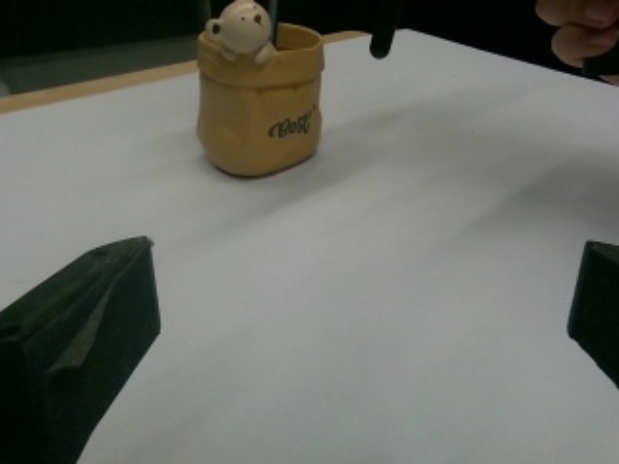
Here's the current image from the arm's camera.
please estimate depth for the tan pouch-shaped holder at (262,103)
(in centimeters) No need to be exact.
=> Roughly 24 cm
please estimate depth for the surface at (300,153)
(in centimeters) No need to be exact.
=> Roughly 28 cm
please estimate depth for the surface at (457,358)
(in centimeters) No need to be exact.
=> Roughly 17 cm
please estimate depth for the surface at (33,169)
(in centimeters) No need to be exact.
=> Roughly 28 cm
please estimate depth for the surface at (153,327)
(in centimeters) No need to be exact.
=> Roughly 9 cm
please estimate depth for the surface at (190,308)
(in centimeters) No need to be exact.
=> Roughly 19 cm
